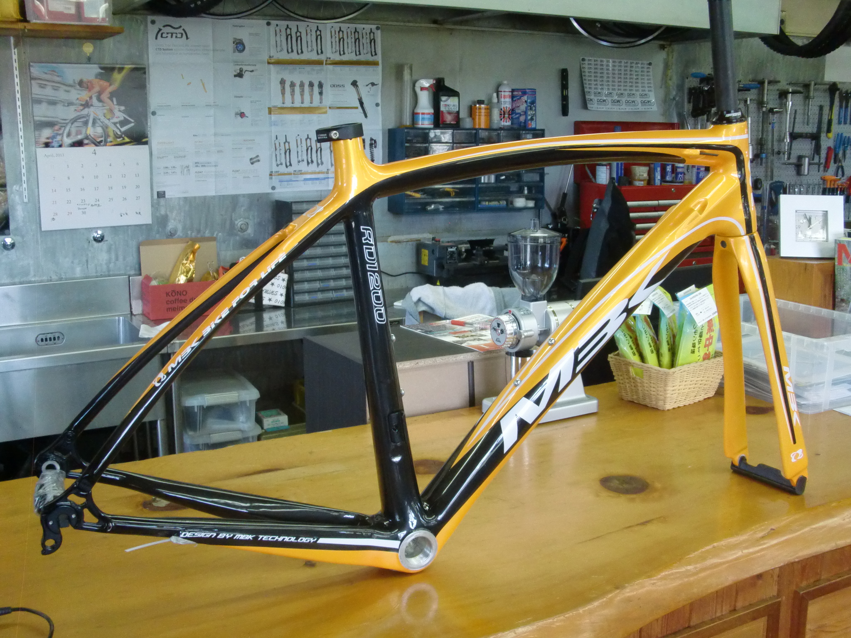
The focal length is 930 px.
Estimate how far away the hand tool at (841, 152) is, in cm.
552.2
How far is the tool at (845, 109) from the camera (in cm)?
547.2
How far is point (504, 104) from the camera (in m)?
4.208
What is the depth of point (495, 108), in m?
4.199
